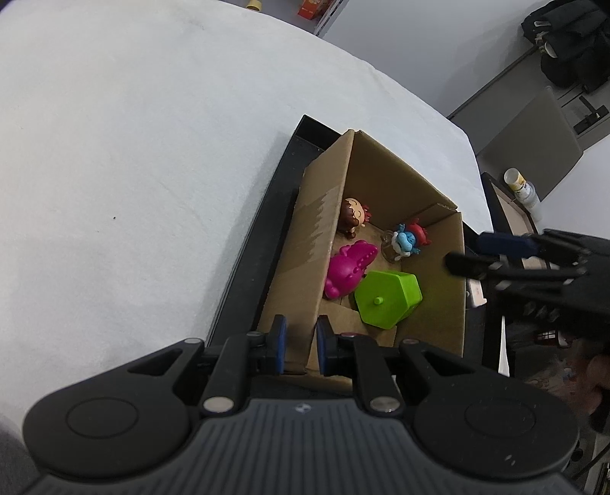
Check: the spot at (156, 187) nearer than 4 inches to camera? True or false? False.
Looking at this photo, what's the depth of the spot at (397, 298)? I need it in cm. 24.7 centimeters.
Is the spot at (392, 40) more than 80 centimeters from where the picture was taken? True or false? True.
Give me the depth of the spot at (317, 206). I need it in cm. 21.4 centimeters.
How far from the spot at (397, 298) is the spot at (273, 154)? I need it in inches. 8.3 inches.
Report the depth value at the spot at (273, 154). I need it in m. 0.316 meters.
